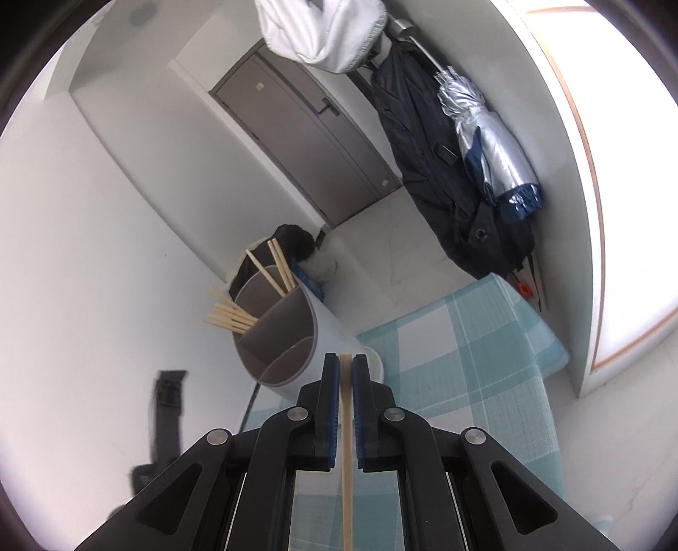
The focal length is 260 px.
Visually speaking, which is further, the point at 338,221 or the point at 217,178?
the point at 338,221

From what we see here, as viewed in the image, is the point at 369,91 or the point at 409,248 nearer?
the point at 369,91

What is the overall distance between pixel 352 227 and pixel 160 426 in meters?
2.21

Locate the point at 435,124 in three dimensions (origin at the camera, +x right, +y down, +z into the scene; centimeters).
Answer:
(12.4, -23.6, 29.2)

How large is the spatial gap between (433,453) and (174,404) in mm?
219

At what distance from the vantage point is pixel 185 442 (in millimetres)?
789

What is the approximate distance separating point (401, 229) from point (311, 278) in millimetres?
646

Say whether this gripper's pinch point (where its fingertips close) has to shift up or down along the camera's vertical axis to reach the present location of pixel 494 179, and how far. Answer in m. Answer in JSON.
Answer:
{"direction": "up", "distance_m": 0.175}

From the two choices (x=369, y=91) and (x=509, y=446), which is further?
(x=369, y=91)

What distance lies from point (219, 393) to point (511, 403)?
3.866ft

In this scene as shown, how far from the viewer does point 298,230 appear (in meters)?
1.44

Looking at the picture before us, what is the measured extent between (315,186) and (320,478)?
249.9 cm

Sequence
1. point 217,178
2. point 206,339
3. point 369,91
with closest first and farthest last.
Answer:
point 369,91
point 206,339
point 217,178

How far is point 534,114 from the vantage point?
160mm

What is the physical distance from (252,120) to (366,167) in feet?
3.96

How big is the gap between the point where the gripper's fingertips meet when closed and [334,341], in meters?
0.12

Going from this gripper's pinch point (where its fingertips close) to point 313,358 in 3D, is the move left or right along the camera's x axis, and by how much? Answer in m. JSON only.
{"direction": "left", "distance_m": 0.031}

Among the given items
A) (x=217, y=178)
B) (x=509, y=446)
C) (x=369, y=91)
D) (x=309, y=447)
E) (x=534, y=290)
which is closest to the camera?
(x=309, y=447)

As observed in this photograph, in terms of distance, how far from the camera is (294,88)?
1.75 meters

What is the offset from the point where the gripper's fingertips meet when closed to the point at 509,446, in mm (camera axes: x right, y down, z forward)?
(126, 83, 20)

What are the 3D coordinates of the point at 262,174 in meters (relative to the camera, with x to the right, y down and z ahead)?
(-0.766, -1.100, 2.136)

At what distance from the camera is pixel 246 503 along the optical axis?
4.3 centimetres

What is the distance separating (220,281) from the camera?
1302 mm

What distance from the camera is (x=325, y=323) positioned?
0.826ft

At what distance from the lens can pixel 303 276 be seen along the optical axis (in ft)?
4.91

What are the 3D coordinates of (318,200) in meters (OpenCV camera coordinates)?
(-0.282, -0.936, 2.478)

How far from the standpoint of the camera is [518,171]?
0.772ft
